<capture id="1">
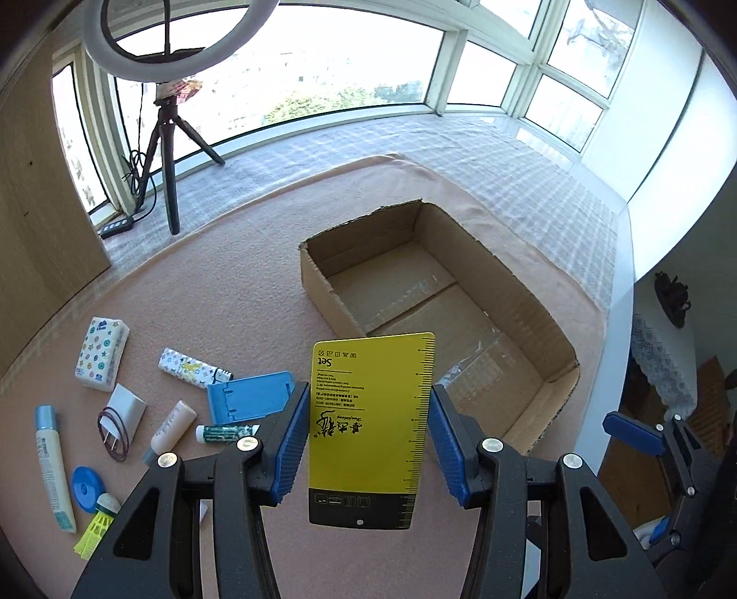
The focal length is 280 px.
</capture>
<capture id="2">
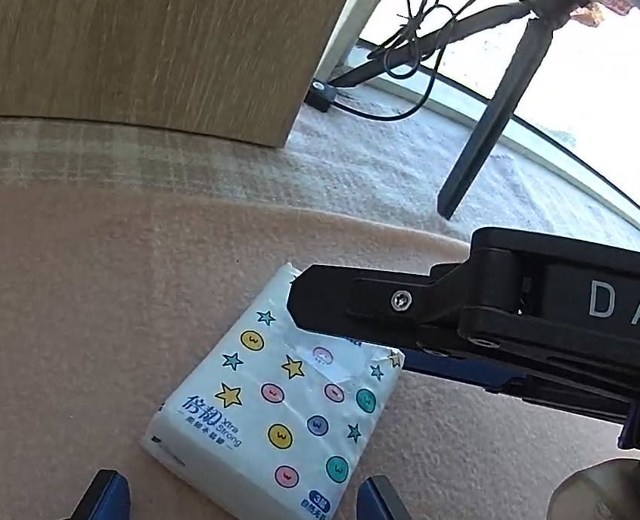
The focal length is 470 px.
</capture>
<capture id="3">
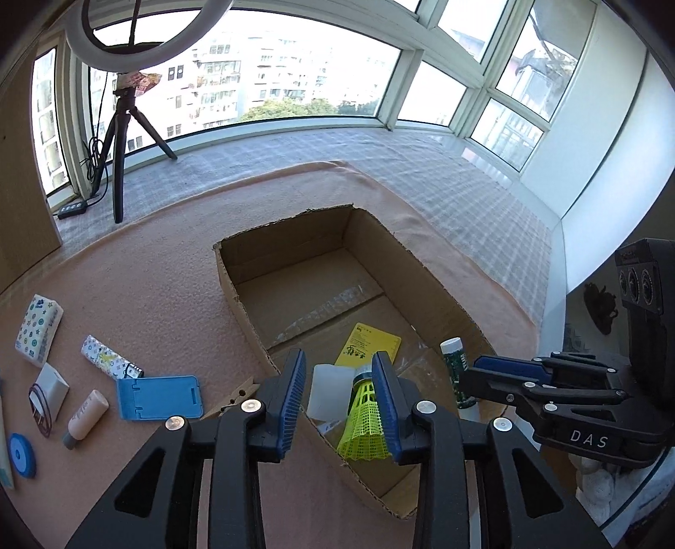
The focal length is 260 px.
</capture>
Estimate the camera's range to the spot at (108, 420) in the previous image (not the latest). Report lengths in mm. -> ~120 mm
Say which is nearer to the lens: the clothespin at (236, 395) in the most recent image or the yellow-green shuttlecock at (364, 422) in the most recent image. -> the yellow-green shuttlecock
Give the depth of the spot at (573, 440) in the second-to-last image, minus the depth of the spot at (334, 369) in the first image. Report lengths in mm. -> 112 mm
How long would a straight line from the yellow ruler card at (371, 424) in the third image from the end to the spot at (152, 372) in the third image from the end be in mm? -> ~246 mm
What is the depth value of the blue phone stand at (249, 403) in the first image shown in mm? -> ~218 mm
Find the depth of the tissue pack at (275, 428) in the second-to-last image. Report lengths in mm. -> ~114 mm
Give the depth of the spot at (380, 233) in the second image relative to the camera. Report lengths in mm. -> ~236 mm
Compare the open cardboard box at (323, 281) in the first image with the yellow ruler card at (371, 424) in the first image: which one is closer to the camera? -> the yellow ruler card
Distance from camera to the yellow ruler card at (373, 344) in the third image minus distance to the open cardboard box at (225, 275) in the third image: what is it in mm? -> ~66 mm
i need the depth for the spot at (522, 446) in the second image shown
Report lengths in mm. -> ~199 mm
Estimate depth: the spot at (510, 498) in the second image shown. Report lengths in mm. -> ~176 mm
